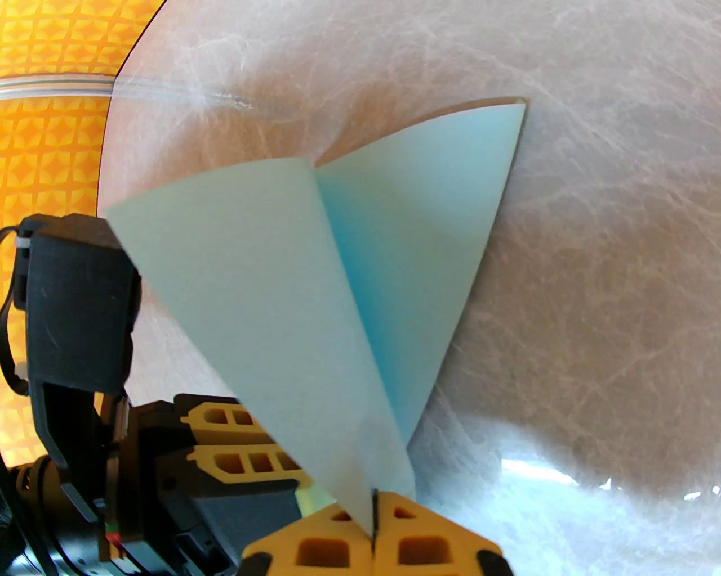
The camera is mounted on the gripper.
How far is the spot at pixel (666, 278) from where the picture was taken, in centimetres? Relative to the camera, the spot at pixel (666, 278) sits at a depth of 7.2 centimetres.
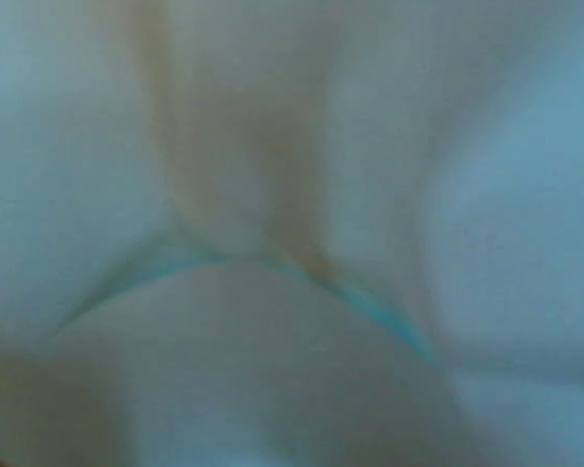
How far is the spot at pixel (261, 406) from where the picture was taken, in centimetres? Relative to the camera, the spot at pixel (261, 406) sits at a depth of 9.2 centimetres.
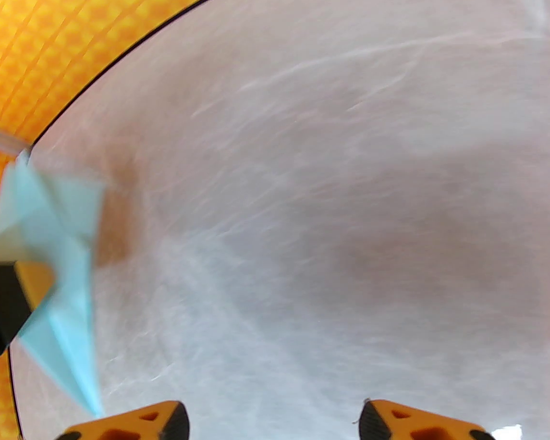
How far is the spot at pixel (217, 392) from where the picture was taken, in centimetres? Relative to the camera, the spot at pixel (217, 392) sits at a depth of 21.4 centimetres.
